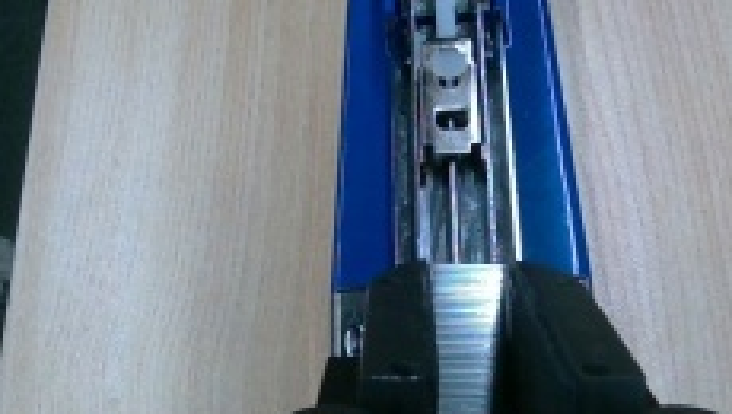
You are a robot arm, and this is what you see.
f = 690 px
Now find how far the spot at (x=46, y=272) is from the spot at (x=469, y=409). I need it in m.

0.125 m

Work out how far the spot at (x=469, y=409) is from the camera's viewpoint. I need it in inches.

3.7 in

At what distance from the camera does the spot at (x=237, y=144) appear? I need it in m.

0.180 m

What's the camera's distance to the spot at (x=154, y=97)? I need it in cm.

18.8 cm

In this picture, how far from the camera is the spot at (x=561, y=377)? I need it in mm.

74 mm

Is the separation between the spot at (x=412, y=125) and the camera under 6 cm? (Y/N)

N

